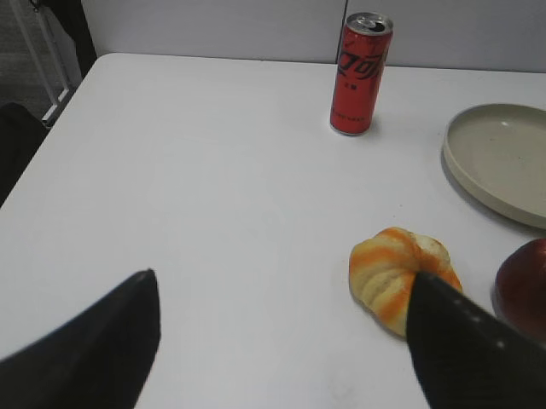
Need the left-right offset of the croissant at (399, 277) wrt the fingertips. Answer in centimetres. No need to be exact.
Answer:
9 cm right to line up with the croissant at (399, 277).
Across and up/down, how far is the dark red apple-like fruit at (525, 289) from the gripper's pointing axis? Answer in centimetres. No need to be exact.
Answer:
The alignment correction needed for the dark red apple-like fruit at (525, 289) in the gripper's own frame is 18 cm right and 10 cm down.
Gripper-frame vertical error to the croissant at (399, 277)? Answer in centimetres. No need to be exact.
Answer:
The up/down offset of the croissant at (399, 277) from the tool axis, in gripper coordinates, is 10 cm down.
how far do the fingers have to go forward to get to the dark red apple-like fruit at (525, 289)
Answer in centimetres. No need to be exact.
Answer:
Still 17 cm.
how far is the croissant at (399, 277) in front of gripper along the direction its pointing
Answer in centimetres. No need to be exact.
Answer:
Still 17 cm.
